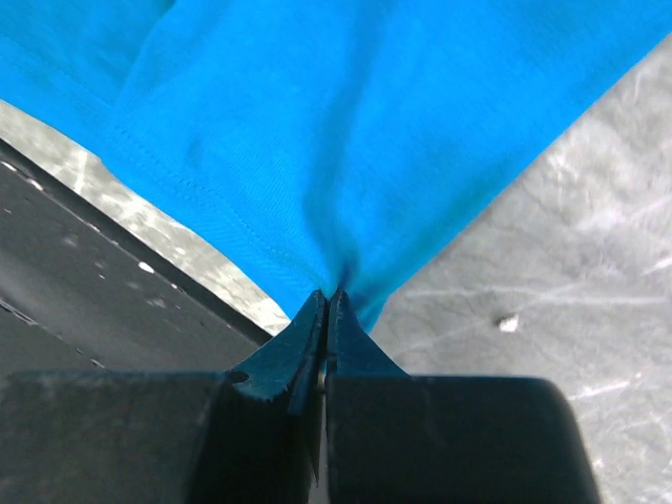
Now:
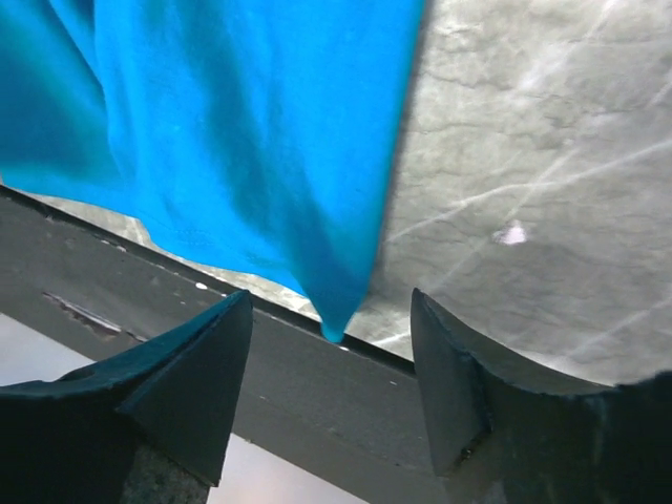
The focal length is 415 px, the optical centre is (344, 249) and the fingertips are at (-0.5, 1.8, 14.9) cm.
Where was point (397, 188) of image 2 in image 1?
[440, 257]
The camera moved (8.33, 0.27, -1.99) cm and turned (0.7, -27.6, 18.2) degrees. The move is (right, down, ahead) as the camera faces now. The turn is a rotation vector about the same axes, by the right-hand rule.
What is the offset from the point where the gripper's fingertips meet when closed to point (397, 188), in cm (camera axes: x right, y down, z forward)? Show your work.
Match in image 1: (440, 257)
Lens distortion: small
Without the rotation = (440, 257) rotated by (-0.7, 27.6, -18.2) degrees = (693, 188)
Parallax in x = 693 − 397 = 296 px
Pixels from centre = 693 − 344 = 349 px
Depth = (focal length × move right − pixels from centre × move ahead) ÷ parallax = (415 × 8.33 − 349 × (-1.99)) ÷ 296 = (3456.95 − (-694.51)) ÷ 296 = 4151.46 ÷ 296 = 14.0 cm
Right of the camera = (x − centre x) × depth ÷ focal length = (397 − 344) × 14.0 ÷ 415 = 1.8 cm
Down from the camera = (y − centre y) × depth ÷ focal length = (188 − 249) × 14.0 ÷ 415 = -2.1 cm
From the fingertips = (right, down, depth) − fingertips = (1.8, -2.1, 14.0) − (-0.5, 1.8, 14.9) = (2.3, -3.9, -0.9) cm
Between the fingers? no
